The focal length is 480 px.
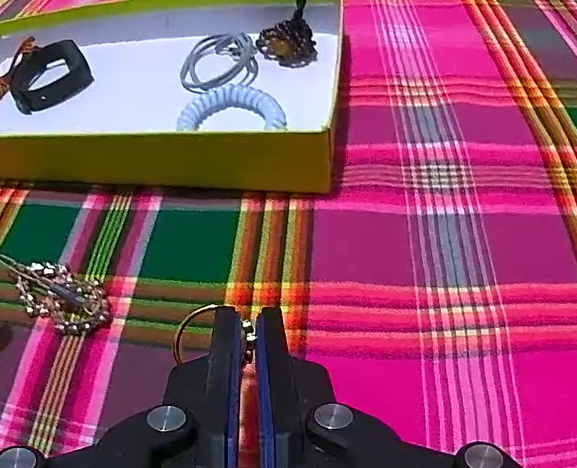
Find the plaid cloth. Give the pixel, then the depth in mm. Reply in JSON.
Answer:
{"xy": [481, 225], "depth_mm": 189}

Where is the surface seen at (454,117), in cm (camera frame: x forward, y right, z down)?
(23.0, 8.5, -5.7)

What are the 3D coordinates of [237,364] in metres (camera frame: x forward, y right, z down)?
(0.098, -0.010, 0.027)

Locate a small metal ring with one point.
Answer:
(196, 330)

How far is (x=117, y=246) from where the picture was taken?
0.639 feet

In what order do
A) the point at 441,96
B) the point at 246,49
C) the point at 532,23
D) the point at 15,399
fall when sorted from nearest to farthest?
the point at 15,399 → the point at 441,96 → the point at 246,49 → the point at 532,23

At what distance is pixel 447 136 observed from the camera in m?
0.221

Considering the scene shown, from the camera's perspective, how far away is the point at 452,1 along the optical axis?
0.318m

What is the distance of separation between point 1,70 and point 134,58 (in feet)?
0.414

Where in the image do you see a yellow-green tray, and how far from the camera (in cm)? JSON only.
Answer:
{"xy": [106, 166], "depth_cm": 20.5}

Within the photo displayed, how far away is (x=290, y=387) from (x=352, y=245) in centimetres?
10.2

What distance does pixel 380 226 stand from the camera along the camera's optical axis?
0.192 meters

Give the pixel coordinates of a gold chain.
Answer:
(59,295)

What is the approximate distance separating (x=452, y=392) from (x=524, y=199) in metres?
0.097

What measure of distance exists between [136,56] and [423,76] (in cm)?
18.5

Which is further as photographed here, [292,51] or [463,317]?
[292,51]

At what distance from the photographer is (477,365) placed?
15.0 centimetres

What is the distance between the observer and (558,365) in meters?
0.146

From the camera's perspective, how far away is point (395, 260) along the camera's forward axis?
7.15 inches

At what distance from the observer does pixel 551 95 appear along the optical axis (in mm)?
239

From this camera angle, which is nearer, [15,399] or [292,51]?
[15,399]
